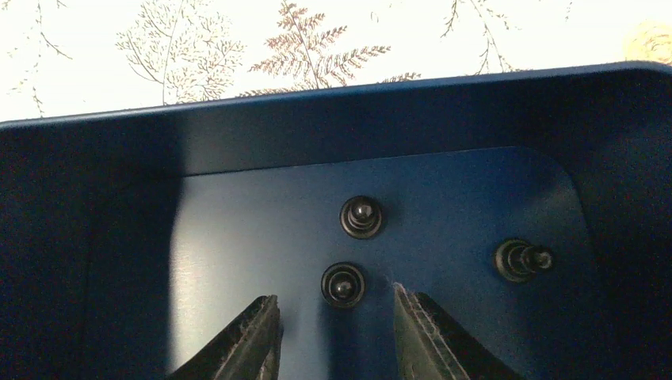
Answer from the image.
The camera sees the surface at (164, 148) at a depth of 10.1 cm.
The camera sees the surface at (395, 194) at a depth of 12.9 cm.
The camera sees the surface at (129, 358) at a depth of 11.8 cm.
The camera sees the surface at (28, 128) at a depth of 8.0 cm.
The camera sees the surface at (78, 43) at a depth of 15.1 cm.
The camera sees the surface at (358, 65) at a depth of 14.5 cm.
